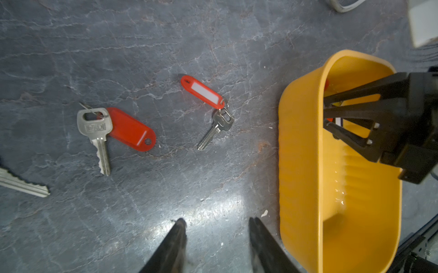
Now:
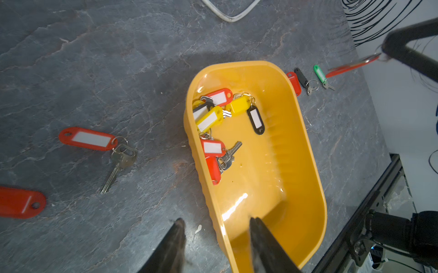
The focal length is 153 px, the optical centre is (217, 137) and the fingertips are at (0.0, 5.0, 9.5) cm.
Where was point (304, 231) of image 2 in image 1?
[364, 251]
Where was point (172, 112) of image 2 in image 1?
[269, 90]
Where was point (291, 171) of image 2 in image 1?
[359, 187]
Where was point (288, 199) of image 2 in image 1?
[345, 213]
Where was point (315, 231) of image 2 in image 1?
[381, 257]
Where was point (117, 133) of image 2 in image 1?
[221, 95]
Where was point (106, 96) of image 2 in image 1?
[220, 54]
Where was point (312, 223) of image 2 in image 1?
[376, 248]
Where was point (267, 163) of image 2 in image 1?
[332, 171]
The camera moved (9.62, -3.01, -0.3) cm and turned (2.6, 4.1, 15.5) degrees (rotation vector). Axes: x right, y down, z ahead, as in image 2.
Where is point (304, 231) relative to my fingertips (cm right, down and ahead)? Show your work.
Same point in image 1: (364, 251)
Lens distortion: small
With the camera's turn undone = (364, 251) rotated by (-2.6, -4.1, -15.5) degrees = (372, 213)
Parallax in x = 372 − 304 = 68 px
Pixels from centre = 372 − 217 = 155 px
Depth = (focal length × move right − pixels from centre × move ahead) ÷ parallax = (153 × 9.62 − 155 × (-0.3)) ÷ 68 = (1471.86 − (-46.5)) ÷ 68 = 1518.36 ÷ 68 = 22.3 cm
Right of the camera ≈ 12.6 cm
Down from the camera ≈ 12.8 cm
Offset = (right, down, depth) − fingertips = (12.6, 12.8, 22.3) − (0.0, 5.0, 9.5) = (12.6, 7.8, 12.8) cm
Between the fingers? no
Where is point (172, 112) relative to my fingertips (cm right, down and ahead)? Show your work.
Same point in image 1: (269, 90)
Lens distortion: small
With the camera's turn undone = (269, 90) rotated by (-2.6, -4.1, -15.5) degrees = (244, 88)
Parallax in x = 244 − 172 = 72 px
Pixels from centre = 244 − 217 = 27 px
Depth = (focal length × move right − pixels from centre × move ahead) ÷ parallax = (153 × 9.62 − 27 × (-0.3)) ÷ 72 = (1471.86 − (-8.1)) ÷ 72 = 1479.96 ÷ 72 = 20.6 cm
Right of the camera ≈ -6.1 cm
Down from the camera ≈ -3.1 cm
Offset = (right, down, depth) − fingertips = (-6.1, -3.1, 20.6) − (0.0, 5.0, 9.5) = (-6.1, -8.1, 11.1) cm
Between the fingers? no
